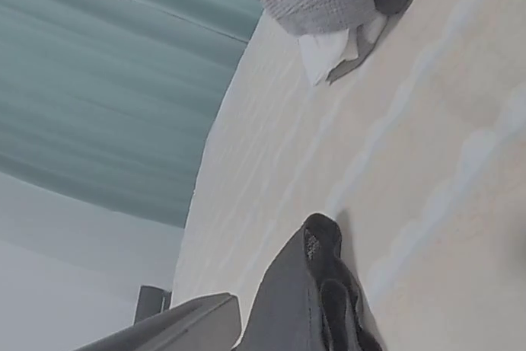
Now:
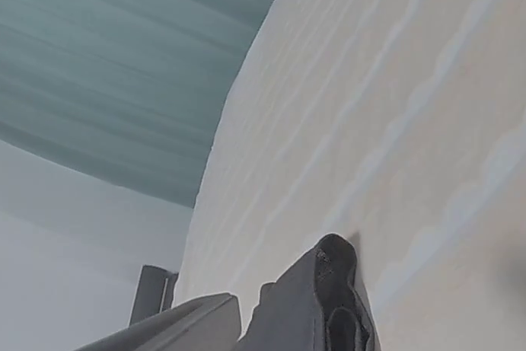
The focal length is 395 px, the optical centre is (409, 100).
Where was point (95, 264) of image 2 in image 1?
[95, 285]
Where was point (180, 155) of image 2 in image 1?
[169, 183]
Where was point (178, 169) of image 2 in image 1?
[169, 193]
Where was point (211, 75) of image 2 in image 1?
[193, 112]
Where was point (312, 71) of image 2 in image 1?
[240, 202]
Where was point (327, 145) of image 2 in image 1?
[239, 288]
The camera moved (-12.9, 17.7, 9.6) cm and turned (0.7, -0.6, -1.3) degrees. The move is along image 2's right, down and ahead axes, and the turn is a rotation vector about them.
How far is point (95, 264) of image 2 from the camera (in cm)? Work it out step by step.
Same point in image 1: (95, 285)
Lens distortion: too large to triangulate
Depth ≈ 186.3 cm
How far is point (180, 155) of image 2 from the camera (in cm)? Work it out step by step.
Same point in image 1: (169, 183)
Lens distortion: too large to triangulate
Depth ≈ 205.8 cm
